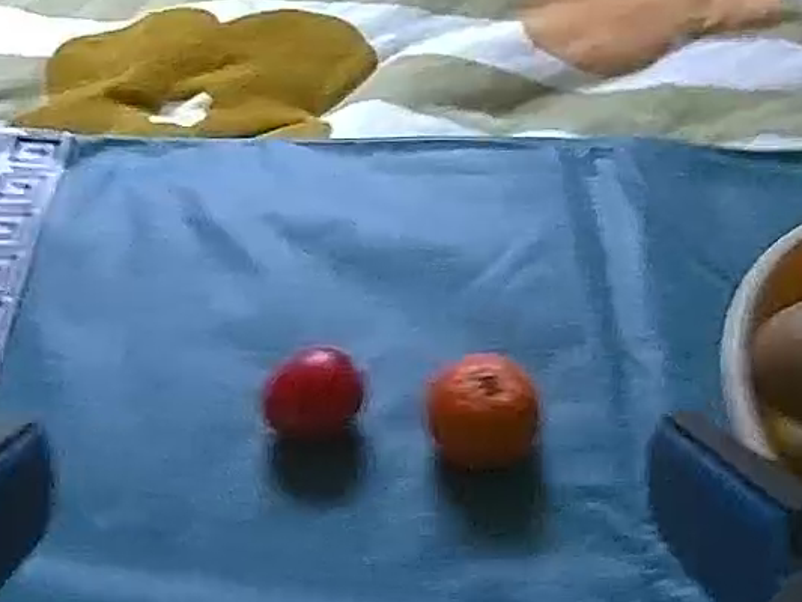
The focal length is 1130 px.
Picture-wise, does getting the red fruit at (x=313, y=393) to the blue cloth at (x=220, y=280) require moving it down or up?
up

In camera terms, the target is the orange at (x=483, y=411): what left/right, up/down and forward/back move should the red fruit at (x=313, y=393) make to get there?
5.4 cm to the right, 0.4 cm down, 1.3 cm back

To end up at the blue cloth at (x=220, y=280), should the orange at (x=483, y=411) be nudged left or right?
left

